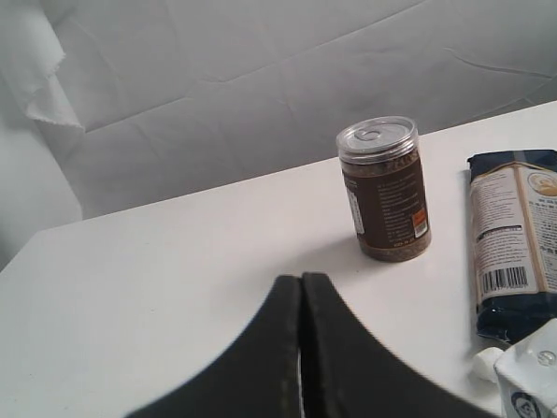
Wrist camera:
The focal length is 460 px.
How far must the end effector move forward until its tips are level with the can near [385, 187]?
about 0.259 m

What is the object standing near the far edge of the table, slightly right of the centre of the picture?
It is a brown cylindrical container with a metallic lid.

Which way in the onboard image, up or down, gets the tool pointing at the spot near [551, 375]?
down

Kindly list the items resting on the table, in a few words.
Brown jar, dark blue package, white crumpled item

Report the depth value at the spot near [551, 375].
about 0.209 m

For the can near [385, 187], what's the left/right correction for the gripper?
0.071 m to the right

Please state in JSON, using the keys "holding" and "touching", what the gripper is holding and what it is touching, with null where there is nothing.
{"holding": null, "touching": null}

